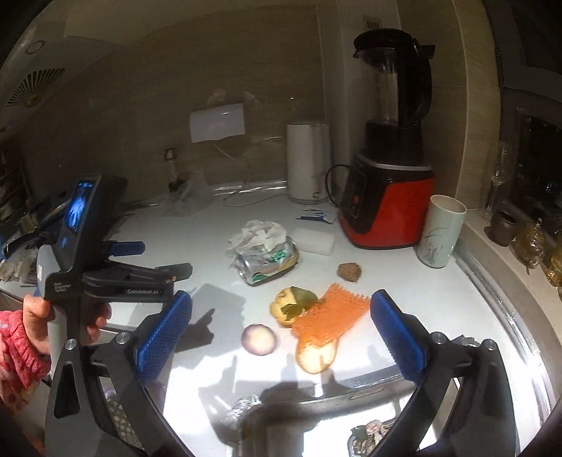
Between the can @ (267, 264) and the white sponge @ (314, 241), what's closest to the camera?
The can
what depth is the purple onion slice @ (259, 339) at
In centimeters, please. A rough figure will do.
27 cm
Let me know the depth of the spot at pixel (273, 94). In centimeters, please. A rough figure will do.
63 cm
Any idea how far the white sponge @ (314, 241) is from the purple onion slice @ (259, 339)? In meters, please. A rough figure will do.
0.26 m
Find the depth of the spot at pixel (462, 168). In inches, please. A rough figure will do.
13 in
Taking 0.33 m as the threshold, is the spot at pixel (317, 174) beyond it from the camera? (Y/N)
Y
